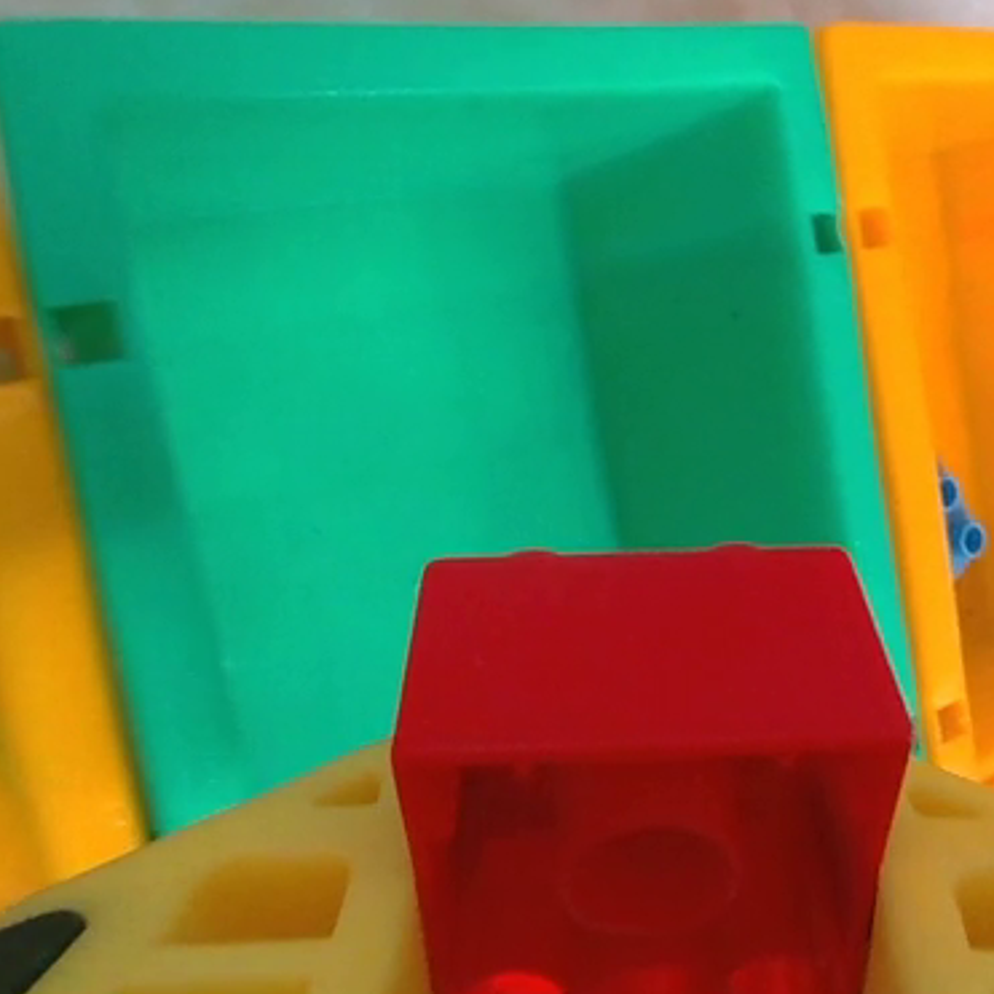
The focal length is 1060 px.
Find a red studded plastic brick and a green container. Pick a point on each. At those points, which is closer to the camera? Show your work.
Red studded plastic brick: at (649, 748), depth ≈ 6.0 cm
Green container: at (395, 298), depth ≈ 21.5 cm
Comparison: 6.0 < 21.5
Answer: red studded plastic brick
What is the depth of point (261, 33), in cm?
12.8
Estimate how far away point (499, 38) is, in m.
0.145
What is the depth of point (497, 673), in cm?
6.5
